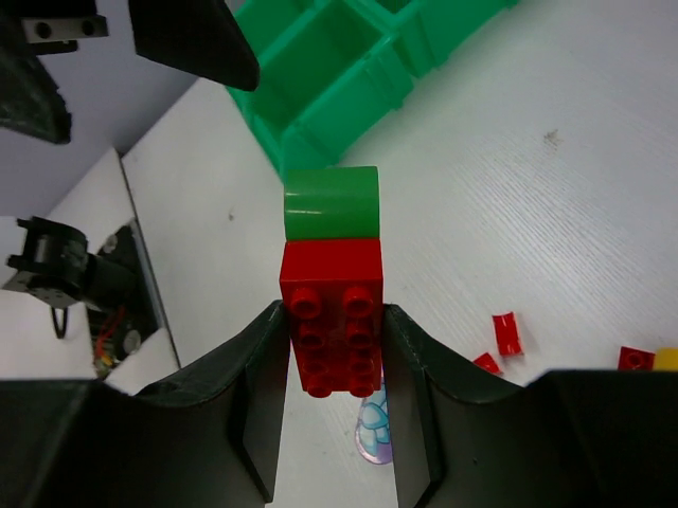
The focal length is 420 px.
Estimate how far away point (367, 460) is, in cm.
33.7
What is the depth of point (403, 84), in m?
0.42
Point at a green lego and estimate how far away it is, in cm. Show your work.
Position in the image: (331, 201)
Edges: (284, 205), (378, 201)
Apparent span = √((378 - 284)² + (205 - 201)²) = 94 px
Physical span ≈ 3.1 cm
Distance = focal length · physical span / apparent span = 420 · 3.1 / 94 = 13.9 cm
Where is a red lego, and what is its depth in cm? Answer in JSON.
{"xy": [331, 328], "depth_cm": 13.6}
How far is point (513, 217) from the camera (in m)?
0.34
